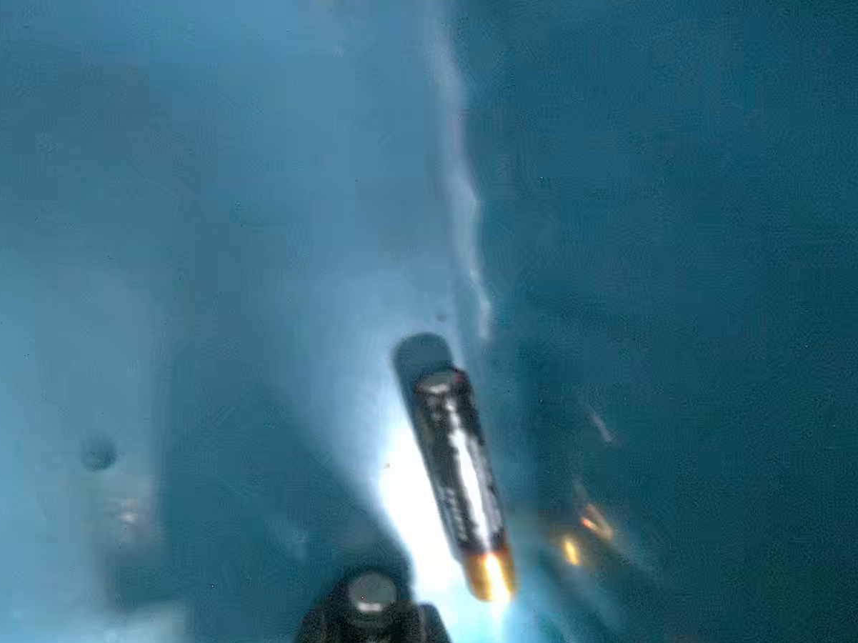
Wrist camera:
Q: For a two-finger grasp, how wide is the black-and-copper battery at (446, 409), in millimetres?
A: 11 mm
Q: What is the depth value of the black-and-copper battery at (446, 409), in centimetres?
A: 8.4 cm
